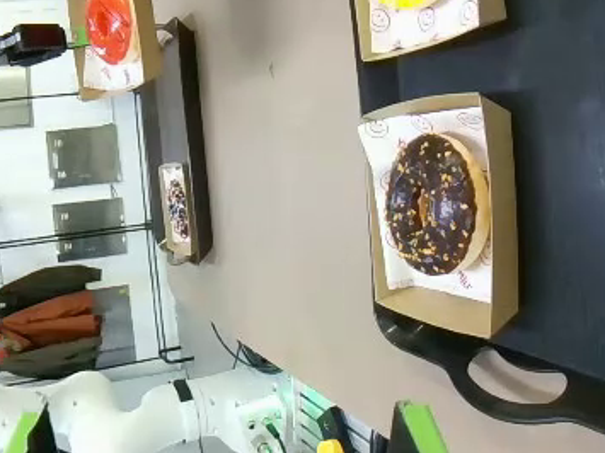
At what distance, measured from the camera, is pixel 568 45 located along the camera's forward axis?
0.320 metres

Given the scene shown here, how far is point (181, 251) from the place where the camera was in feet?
3.221

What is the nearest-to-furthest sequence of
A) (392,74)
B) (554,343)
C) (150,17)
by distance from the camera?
(554,343), (392,74), (150,17)

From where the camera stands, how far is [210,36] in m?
0.836

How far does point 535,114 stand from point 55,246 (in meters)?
4.158

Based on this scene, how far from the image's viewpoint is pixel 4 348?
3823mm

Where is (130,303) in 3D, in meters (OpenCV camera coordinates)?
(-1.233, 0.560, 4.320)

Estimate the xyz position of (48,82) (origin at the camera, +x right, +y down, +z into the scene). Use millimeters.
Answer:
(-1733, -1019, 3966)

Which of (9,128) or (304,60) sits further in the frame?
(9,128)

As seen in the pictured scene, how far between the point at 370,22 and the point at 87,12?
1.099 feet

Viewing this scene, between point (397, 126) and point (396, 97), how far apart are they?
0.156ft

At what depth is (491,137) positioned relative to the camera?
13.95 inches

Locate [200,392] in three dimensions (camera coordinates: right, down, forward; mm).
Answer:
(-179, 297, 1070)

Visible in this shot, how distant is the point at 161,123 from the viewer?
1.094 m

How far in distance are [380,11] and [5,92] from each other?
406.9cm

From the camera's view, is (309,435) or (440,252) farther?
(309,435)

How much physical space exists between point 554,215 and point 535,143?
44mm

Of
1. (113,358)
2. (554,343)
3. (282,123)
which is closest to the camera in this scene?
(554,343)

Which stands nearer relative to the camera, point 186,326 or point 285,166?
point 285,166

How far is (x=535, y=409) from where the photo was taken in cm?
33.8

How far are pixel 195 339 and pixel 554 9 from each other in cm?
411.3

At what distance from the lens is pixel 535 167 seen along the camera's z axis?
1.169 ft

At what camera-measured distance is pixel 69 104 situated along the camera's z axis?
4.045m
